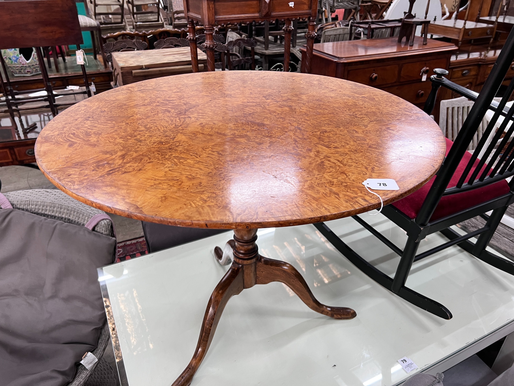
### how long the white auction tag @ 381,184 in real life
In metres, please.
0.08

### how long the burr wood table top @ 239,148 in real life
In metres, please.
1.06

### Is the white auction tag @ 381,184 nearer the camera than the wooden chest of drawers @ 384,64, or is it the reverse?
white auction tag

